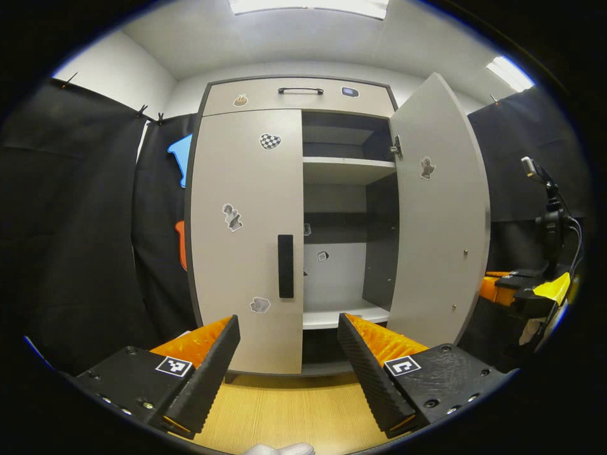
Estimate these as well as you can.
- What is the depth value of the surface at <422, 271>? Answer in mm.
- Roughly 338 mm
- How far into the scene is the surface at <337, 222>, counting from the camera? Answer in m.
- Roughly 0.71 m
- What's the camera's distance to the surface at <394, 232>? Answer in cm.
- Roughly 49 cm
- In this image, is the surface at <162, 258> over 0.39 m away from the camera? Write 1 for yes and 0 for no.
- 1
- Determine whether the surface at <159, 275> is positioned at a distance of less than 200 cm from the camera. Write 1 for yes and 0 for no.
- 1
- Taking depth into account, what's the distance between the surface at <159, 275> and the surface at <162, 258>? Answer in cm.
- Roughly 11 cm
